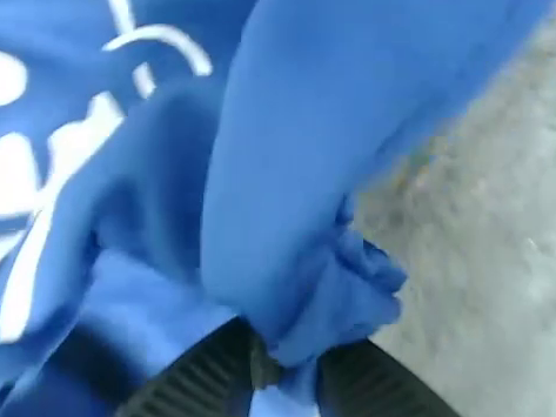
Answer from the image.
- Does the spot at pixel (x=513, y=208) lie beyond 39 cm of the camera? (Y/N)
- N
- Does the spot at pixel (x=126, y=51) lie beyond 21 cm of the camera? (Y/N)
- N
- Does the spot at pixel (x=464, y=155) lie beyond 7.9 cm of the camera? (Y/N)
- Y
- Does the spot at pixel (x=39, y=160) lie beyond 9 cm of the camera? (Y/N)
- Y
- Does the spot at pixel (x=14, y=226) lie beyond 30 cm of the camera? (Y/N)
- N
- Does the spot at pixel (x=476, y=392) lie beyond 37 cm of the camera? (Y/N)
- N
